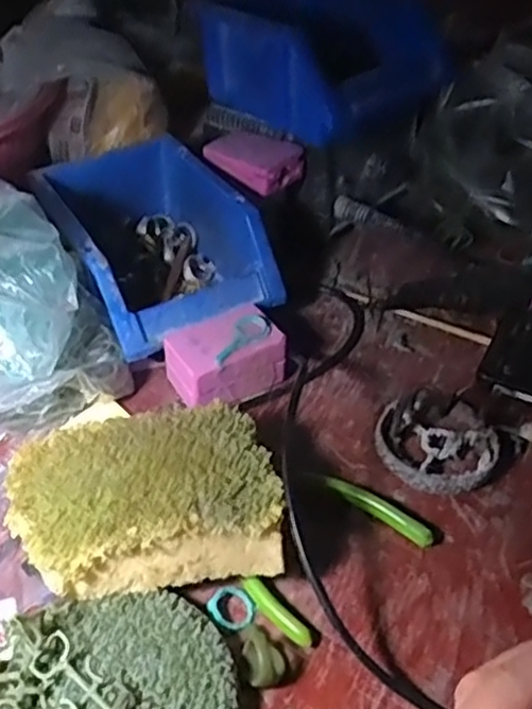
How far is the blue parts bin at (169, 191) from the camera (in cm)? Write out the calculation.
Edge pixels: (78, 160), (154, 354)
Physical size ≈ 15.7 cm
Apparent size = √((154 - 78)² + (354 - 160)²) = 208 px
Focal length ≈ 740 px
Distance from the camera = focal length × physical size / apparent size = 740 × 15.7 / 208 = 55.9 cm
